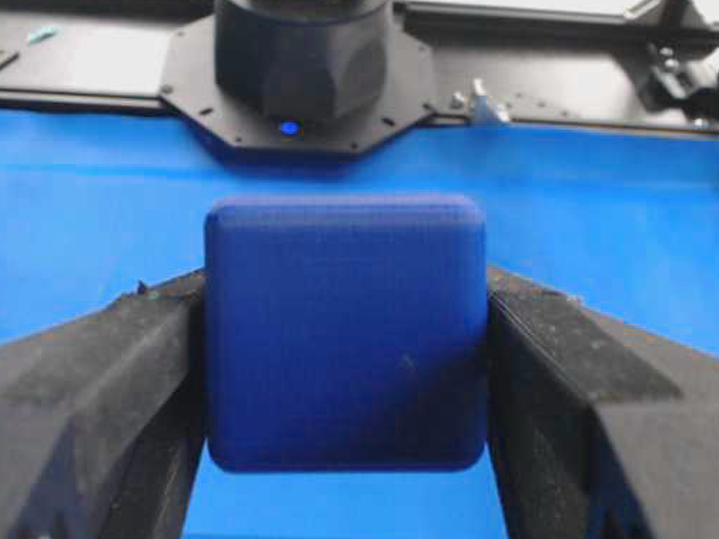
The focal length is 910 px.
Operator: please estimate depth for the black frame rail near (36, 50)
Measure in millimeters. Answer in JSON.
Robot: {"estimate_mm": 703}
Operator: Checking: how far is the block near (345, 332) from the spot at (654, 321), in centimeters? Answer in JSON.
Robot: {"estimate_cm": 45.2}
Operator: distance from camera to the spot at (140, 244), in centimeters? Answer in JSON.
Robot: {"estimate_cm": 55.5}
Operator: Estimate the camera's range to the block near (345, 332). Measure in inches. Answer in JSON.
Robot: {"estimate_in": 5.4}
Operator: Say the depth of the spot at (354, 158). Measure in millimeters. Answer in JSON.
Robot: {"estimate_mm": 617}
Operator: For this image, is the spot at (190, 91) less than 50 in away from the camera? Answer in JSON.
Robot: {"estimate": true}
